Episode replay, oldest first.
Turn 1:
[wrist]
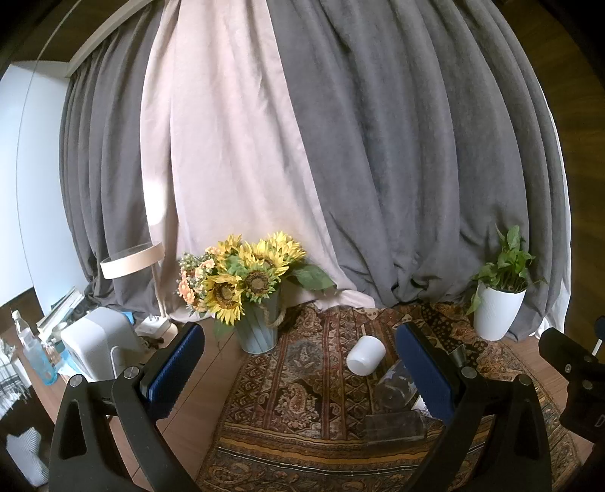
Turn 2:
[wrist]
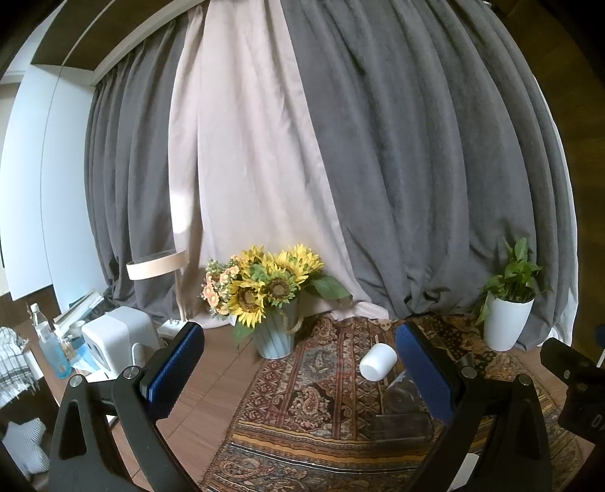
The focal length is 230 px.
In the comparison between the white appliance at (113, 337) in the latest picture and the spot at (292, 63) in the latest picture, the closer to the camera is the white appliance at (113, 337) in the latest picture.
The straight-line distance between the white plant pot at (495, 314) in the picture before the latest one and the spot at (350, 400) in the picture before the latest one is 384 mm.
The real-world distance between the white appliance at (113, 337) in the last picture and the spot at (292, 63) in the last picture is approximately 822 mm.
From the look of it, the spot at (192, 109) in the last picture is 555 mm from the camera.
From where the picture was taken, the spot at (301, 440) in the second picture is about 301 mm away.
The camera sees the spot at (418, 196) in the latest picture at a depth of 487 mm.
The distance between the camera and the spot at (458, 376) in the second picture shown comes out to 62 mm.
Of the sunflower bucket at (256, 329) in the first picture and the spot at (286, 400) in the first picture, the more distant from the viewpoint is the sunflower bucket at (256, 329) in the first picture.
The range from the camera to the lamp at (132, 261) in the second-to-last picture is 402 mm.
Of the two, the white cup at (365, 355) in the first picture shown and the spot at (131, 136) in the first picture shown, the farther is the spot at (131, 136) in the first picture shown.
